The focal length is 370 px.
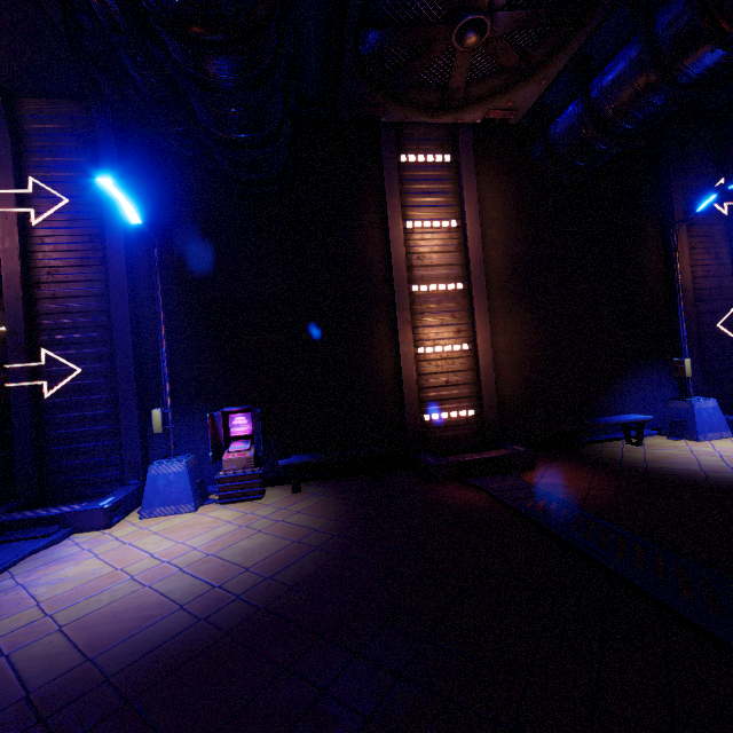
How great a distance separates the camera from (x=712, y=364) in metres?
11.0

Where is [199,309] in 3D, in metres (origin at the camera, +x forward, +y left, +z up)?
(8.99, 4.09, 1.39)

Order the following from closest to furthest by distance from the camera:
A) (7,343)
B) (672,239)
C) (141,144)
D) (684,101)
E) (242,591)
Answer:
(242,591) < (684,101) < (7,343) < (141,144) < (672,239)

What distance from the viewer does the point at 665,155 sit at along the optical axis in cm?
1079

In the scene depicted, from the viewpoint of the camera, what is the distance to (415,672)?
301 cm

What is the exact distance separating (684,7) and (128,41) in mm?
9241

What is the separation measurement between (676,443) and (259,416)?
33.7 ft

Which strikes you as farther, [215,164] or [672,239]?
[672,239]

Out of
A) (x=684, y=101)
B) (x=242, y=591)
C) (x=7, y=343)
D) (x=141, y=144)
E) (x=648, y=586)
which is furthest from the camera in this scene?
(x=141, y=144)

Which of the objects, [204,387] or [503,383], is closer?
[204,387]

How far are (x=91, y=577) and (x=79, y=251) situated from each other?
23.3 feet

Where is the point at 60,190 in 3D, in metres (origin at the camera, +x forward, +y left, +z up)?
(8.44, 7.05, 4.05)

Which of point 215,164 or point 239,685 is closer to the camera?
point 239,685

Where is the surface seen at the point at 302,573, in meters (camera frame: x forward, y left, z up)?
(4.70, 0.82, -2.65)

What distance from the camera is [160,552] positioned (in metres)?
5.67

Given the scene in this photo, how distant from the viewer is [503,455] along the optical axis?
809 centimetres

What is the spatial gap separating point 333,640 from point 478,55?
10.2 m

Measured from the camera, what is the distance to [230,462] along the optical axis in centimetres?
777

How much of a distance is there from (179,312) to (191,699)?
309 inches

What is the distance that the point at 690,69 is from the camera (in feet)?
21.8

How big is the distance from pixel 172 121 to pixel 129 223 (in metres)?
2.55

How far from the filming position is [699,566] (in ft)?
13.1

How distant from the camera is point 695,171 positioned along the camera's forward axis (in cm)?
1115
